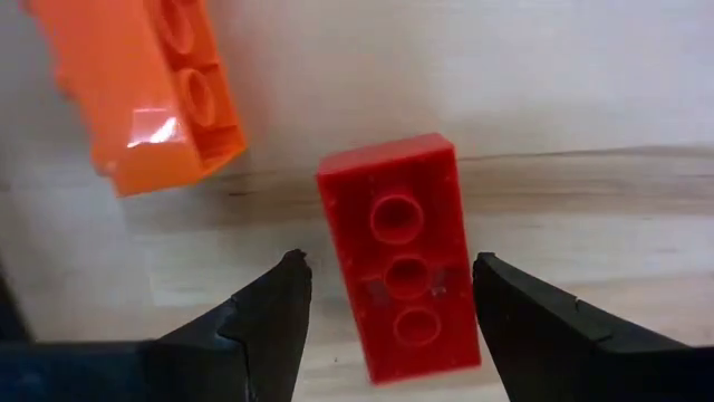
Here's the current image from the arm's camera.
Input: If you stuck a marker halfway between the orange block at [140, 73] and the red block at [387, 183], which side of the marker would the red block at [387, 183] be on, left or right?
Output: Right
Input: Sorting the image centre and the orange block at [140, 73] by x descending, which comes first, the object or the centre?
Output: The centre
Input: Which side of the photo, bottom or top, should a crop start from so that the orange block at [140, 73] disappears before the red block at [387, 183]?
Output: Top
